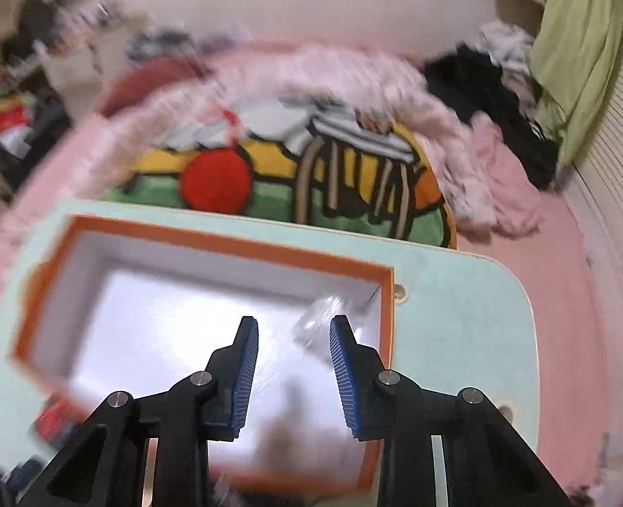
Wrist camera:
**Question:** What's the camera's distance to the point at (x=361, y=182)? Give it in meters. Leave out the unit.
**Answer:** 0.251

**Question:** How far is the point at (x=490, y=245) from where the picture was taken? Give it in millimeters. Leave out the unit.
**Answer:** 505

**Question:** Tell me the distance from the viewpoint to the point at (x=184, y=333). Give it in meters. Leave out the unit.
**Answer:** 0.193

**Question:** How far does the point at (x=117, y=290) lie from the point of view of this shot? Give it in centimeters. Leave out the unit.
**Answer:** 19.9

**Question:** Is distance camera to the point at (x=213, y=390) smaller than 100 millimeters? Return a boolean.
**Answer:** True

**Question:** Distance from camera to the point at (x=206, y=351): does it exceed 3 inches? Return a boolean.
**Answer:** True

